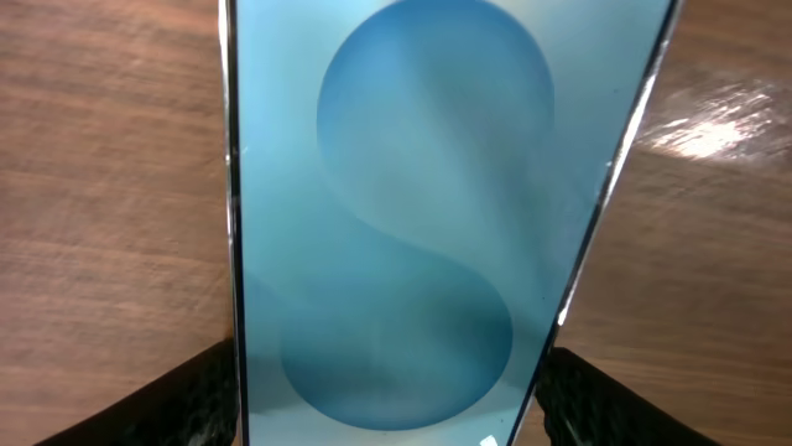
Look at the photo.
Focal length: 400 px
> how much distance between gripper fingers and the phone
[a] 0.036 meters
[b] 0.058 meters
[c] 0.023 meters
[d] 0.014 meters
[b] 0.058 meters
